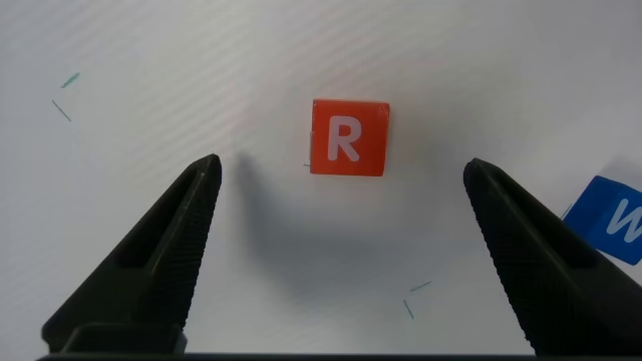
From the viewpoint of this photo, the block near (348,140) is 5.0 inches away.
Measured across, the block near (348,140) comes to 1.2 inches.
